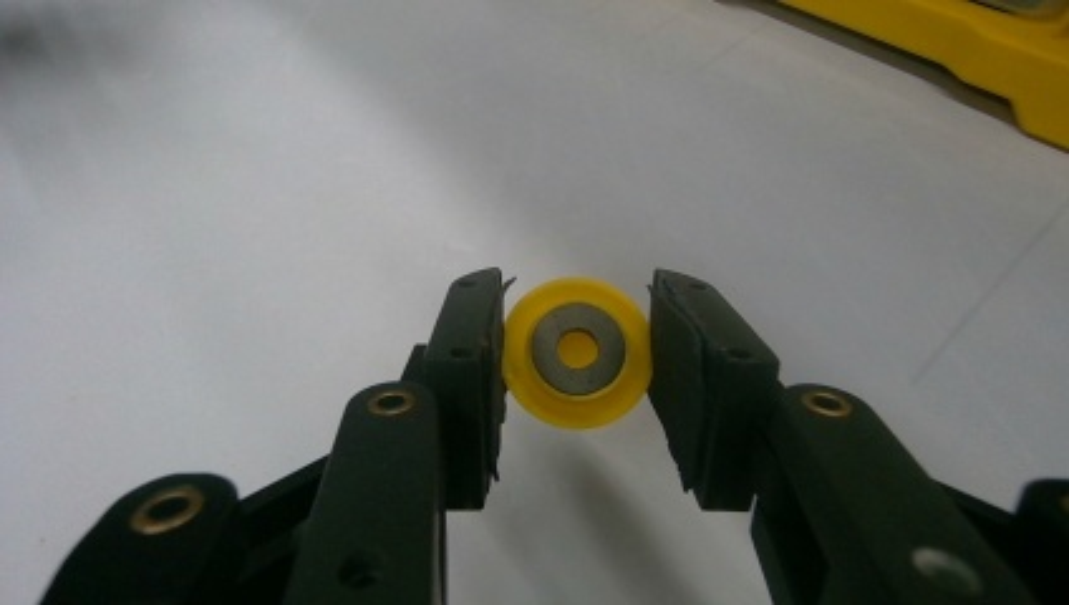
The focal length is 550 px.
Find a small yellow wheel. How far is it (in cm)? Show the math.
Location: (576, 369)
Endpoints: (577, 278), (577, 427)
Span in the image = 427 - 278 = 149 px
True span: about 2.4 cm
Distance = focal length * true span / span in the image = 550 * 2.4 / 149 = 8.9 cm
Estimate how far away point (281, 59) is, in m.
0.23
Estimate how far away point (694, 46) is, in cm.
21.8
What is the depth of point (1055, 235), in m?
0.16
